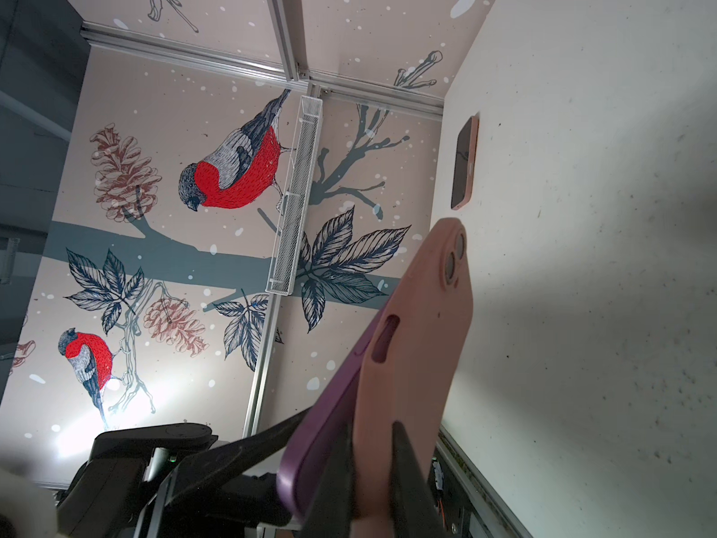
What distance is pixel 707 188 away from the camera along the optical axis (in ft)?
0.537

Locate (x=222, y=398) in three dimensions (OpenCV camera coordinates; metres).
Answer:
(-0.333, 0.298, 0.766)

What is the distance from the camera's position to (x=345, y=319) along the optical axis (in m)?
0.799

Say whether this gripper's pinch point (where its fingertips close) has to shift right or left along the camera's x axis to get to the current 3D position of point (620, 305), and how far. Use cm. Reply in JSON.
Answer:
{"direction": "right", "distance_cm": 18.5}

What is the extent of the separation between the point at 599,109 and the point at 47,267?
1.106 metres

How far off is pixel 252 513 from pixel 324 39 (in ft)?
2.733

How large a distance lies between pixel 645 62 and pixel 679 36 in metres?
0.023

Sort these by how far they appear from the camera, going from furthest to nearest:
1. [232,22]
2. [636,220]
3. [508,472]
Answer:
[232,22], [508,472], [636,220]

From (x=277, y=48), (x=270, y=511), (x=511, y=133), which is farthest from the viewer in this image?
(x=277, y=48)

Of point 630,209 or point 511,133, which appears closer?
point 630,209

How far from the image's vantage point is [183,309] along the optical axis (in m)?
0.781

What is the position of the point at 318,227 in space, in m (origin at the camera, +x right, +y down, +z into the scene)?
(-0.105, -0.103, 0.815)

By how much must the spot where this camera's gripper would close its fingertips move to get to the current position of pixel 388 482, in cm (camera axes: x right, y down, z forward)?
(0.4, 0.0, -2.1)

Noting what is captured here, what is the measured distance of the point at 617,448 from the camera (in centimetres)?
19.7

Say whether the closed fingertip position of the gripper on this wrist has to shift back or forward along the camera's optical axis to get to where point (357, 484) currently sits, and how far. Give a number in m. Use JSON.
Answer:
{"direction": "back", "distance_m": 0.021}

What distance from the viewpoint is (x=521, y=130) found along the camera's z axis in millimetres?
376

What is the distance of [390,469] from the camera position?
0.075 m

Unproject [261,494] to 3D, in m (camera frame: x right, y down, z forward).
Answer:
(-0.049, 0.108, 0.159)

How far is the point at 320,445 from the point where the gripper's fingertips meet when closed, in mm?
16

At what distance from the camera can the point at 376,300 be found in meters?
0.806

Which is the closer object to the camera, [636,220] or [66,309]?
[636,220]

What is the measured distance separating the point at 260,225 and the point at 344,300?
288mm

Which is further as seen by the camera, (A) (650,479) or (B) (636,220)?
(B) (636,220)

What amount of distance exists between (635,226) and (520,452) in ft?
0.725

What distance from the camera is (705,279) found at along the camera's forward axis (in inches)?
6.28

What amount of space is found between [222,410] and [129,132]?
70.7 cm

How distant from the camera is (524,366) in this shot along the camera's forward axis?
1.008 feet
